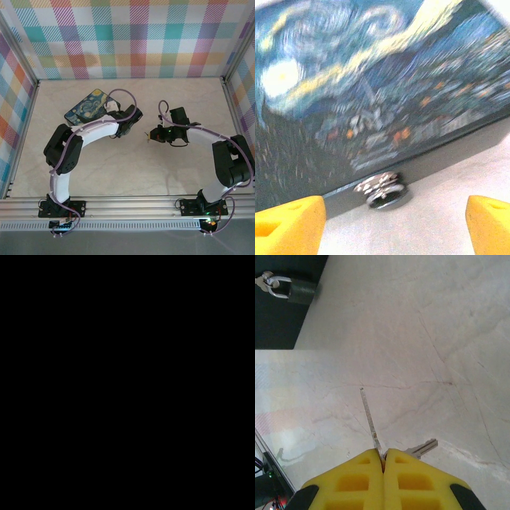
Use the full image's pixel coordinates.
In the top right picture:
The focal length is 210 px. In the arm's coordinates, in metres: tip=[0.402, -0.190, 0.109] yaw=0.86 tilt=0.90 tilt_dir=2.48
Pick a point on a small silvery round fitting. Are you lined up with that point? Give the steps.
Small silvery round fitting: at (382, 189)
Going straight down, the gripper lands at: (402, 216)
Offset right in the image ≈ -0.011 m
Offset up in the image ≈ 0.013 m
Image right, in the arm's axes = (cos(yaw), sin(yaw)) = (cos(0.86), sin(0.86)) = (0.652, 0.758)
Image up, in the arm's axes = (-sin(yaw), cos(yaw)) = (-0.758, 0.652)
Move = offset right × image right + offset up × image up = -0.011 × (0.652, 0.758) + 0.013 × (-0.758, 0.652) = (-0.017, 0.000) m
New position = tip + move = (0.402, -0.190) + (-0.017, 0.000) = (0.385, -0.190) m
Length of the move = √((-0.017)² + 0.000²) = 0.017 m
Lined up (within 0.02 m)? 0.017 < 0.02, so yes
